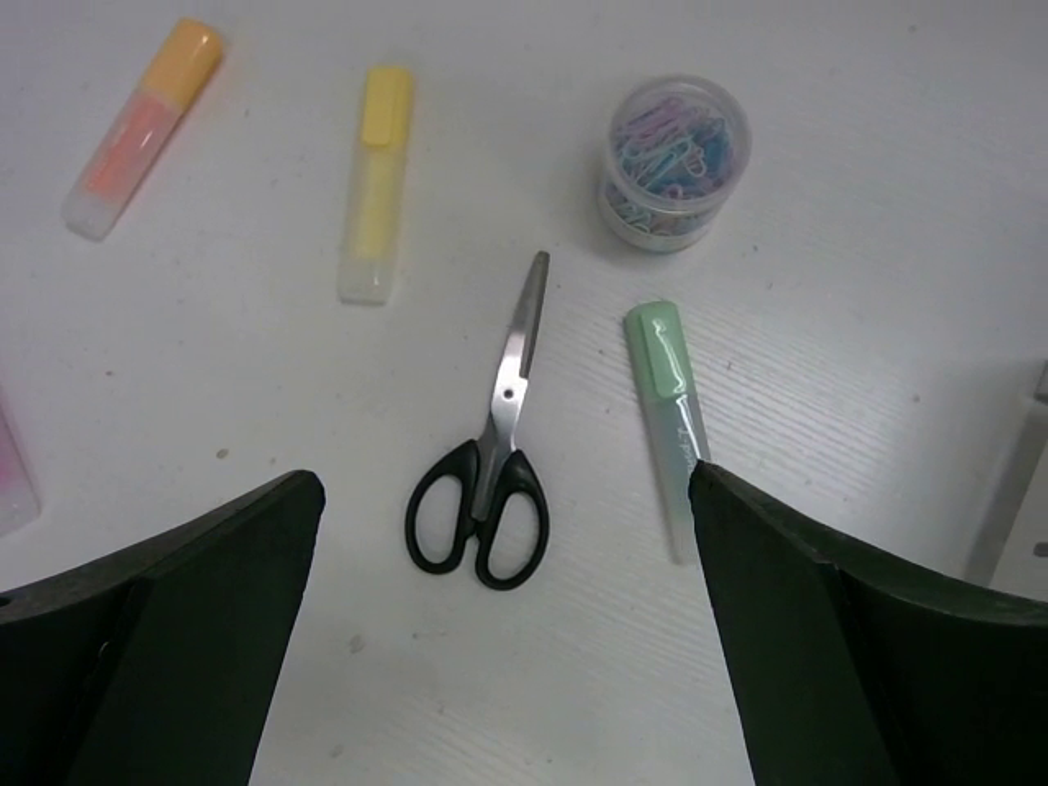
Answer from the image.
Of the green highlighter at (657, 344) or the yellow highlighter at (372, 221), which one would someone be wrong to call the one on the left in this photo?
The green highlighter
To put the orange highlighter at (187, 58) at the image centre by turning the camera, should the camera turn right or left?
Left
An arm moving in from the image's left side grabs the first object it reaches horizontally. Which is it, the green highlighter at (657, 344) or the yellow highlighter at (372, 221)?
The yellow highlighter
